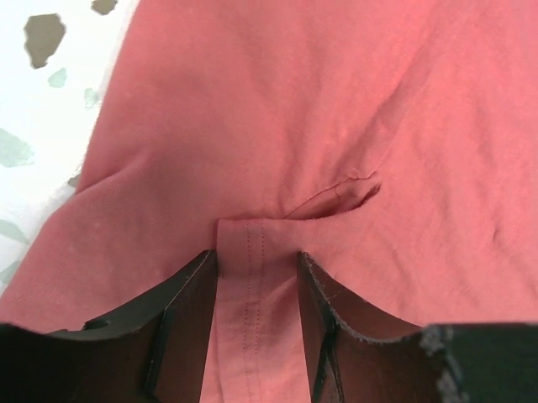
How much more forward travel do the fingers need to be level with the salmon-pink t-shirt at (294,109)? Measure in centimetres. about 4 centimetres
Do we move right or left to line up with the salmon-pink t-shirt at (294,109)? right
